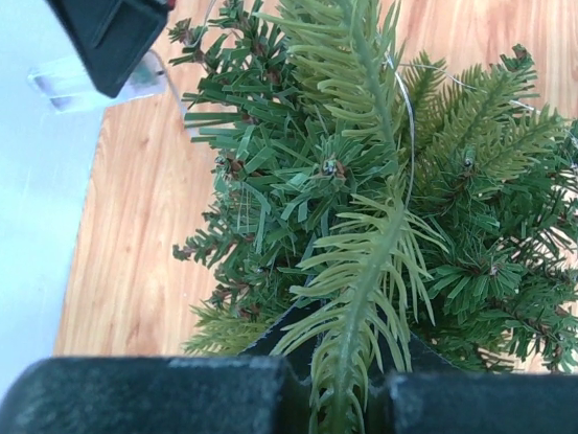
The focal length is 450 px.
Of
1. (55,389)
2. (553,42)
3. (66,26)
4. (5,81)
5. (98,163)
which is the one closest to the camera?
(55,389)

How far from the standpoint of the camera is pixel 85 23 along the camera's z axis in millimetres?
268

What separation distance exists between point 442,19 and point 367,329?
0.507 meters

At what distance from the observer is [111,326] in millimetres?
635

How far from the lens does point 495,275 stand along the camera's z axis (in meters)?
0.141

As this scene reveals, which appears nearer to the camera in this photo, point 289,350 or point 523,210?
point 289,350

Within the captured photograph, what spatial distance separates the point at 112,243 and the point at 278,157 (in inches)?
22.15

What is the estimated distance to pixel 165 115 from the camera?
0.653m

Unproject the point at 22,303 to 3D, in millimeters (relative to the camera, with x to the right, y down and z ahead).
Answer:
(-344, 113, 630)

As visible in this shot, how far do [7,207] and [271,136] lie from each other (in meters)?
0.562

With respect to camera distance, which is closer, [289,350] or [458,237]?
[289,350]

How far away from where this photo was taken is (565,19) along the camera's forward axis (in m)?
0.441

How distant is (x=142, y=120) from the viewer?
67.0 centimetres

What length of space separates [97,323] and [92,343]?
0.027m

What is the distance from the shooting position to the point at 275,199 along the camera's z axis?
150 millimetres

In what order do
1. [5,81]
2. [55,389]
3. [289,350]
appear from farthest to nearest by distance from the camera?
[5,81], [289,350], [55,389]

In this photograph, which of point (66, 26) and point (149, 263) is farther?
point (149, 263)

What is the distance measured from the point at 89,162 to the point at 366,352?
694mm

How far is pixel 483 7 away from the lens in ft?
1.579

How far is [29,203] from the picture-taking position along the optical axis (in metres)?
0.626

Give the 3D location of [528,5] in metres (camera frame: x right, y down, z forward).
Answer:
(0.259, -0.230, 0.460)

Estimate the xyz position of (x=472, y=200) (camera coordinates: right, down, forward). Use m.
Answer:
(0.062, -0.006, 0.146)

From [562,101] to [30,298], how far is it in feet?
2.265
